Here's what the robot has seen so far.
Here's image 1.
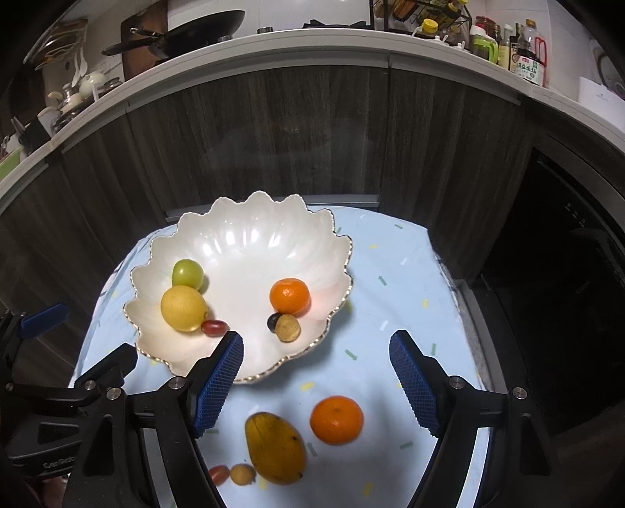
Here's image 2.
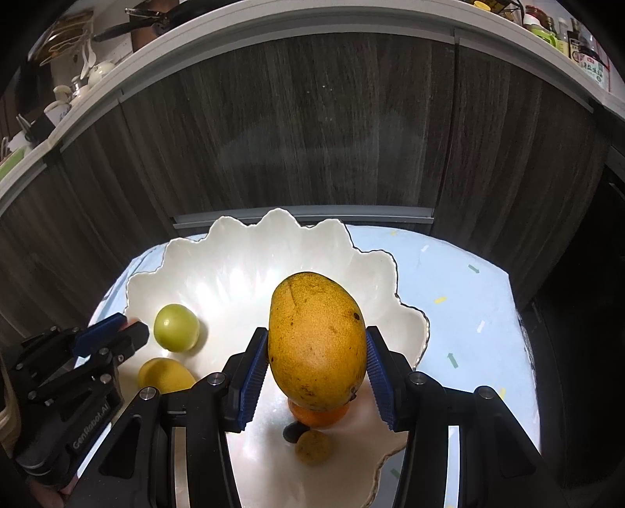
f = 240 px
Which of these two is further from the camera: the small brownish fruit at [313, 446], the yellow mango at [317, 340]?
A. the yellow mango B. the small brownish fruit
B. the small brownish fruit

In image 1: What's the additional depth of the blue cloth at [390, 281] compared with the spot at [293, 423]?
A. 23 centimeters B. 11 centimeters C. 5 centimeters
B. 11 centimeters

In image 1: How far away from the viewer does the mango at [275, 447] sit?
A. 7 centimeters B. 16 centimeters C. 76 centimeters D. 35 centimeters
B. 16 centimeters

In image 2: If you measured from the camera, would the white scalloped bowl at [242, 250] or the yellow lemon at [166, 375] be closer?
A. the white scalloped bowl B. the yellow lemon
B. the yellow lemon

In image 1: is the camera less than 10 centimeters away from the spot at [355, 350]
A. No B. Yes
A. No

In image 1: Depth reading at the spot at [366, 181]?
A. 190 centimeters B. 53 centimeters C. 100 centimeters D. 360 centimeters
B. 53 centimeters

